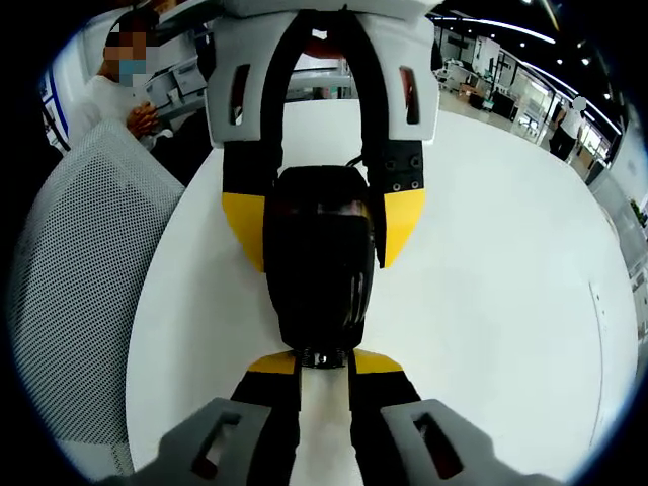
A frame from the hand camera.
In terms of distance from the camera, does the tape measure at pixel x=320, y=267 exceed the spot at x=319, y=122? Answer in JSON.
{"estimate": false}

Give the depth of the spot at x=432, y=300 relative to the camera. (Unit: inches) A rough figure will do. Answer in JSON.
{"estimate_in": 6}

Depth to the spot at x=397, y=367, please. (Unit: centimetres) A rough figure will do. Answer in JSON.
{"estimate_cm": 8}

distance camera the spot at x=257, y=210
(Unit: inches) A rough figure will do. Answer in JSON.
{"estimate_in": 3}

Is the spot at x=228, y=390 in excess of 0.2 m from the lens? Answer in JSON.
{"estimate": false}

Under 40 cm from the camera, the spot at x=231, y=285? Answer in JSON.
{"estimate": true}

